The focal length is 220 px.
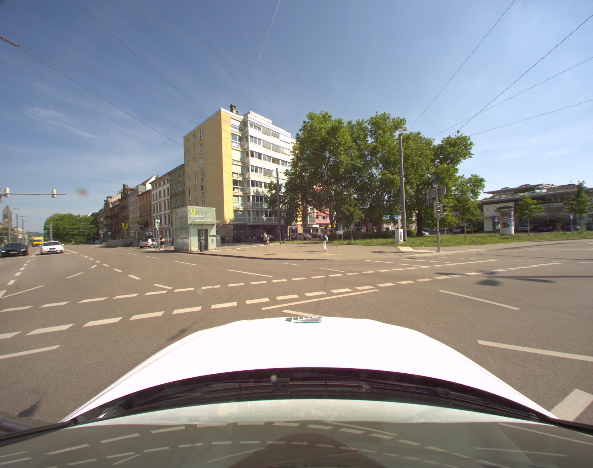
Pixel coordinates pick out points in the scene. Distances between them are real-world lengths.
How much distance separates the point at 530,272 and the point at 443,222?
3665 cm

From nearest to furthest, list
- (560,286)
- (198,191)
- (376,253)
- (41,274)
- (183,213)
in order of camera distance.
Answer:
(560,286) < (41,274) < (376,253) < (183,213) < (198,191)

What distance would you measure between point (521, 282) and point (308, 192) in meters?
31.4

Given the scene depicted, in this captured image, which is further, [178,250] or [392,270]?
[178,250]

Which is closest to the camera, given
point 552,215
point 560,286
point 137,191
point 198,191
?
point 560,286

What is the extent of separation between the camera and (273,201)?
113ft

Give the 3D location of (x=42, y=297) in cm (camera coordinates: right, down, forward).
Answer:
(-680, 169, 585)

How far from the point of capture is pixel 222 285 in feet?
21.2

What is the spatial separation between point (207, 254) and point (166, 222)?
46.2m

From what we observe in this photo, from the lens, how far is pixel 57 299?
18.4ft

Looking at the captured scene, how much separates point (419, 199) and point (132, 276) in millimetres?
40916

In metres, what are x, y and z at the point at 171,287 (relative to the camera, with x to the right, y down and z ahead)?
(-3.78, 1.57, 6.48)

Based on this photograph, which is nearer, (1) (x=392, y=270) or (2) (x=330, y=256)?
(1) (x=392, y=270)

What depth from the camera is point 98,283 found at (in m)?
7.50

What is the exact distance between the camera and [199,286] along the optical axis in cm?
649

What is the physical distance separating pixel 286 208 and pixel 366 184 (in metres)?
12.6

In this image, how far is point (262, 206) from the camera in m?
42.1

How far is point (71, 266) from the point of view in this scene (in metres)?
12.4

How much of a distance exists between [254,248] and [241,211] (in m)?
19.9

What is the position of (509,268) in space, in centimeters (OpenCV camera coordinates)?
(748, 126, 794)

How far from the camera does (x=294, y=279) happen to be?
7177mm

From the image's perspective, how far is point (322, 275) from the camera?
756cm

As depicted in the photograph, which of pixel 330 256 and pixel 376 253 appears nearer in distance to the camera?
pixel 330 256
